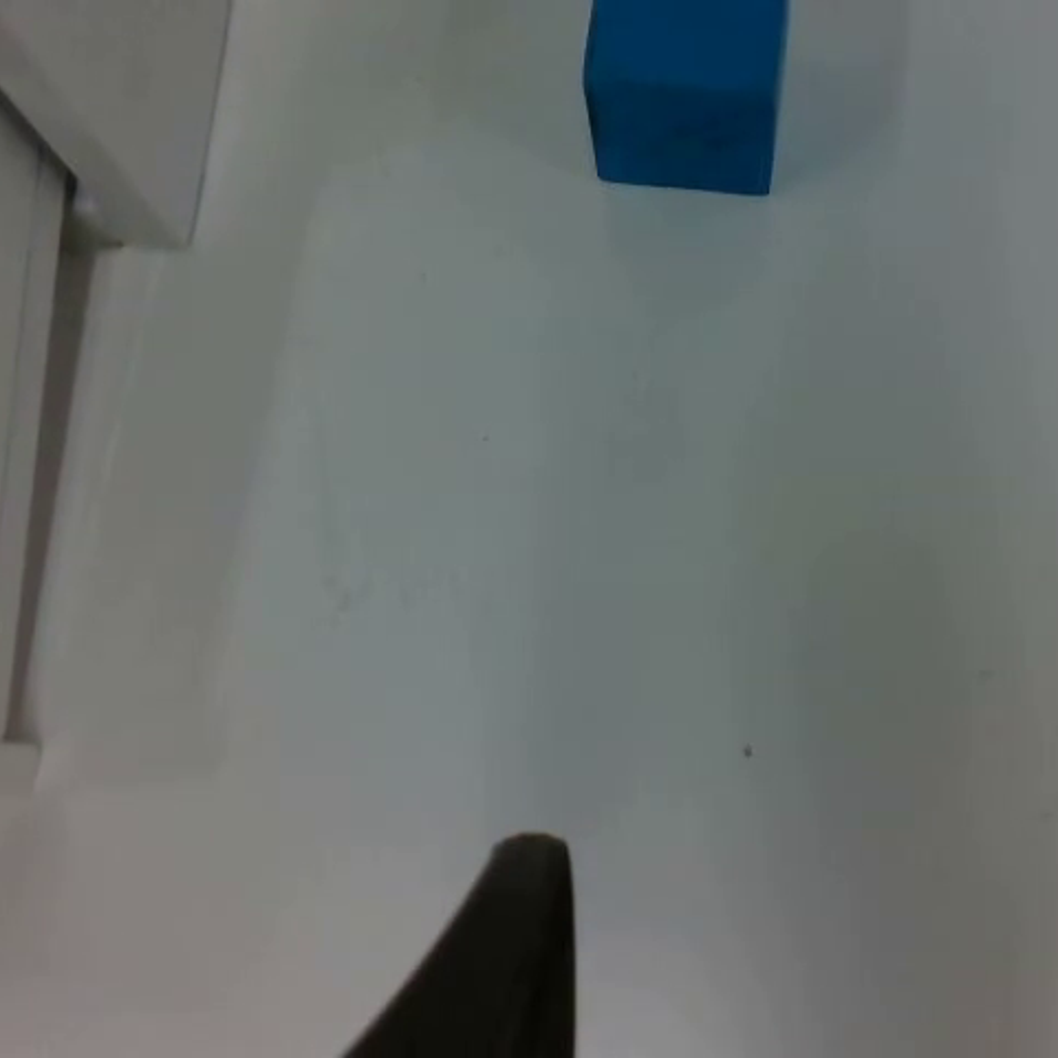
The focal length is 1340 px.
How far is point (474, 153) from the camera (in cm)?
38.8
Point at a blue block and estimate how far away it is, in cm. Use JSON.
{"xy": [679, 71], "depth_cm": 33.0}
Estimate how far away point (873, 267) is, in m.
0.372
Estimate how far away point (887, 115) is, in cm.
38.3
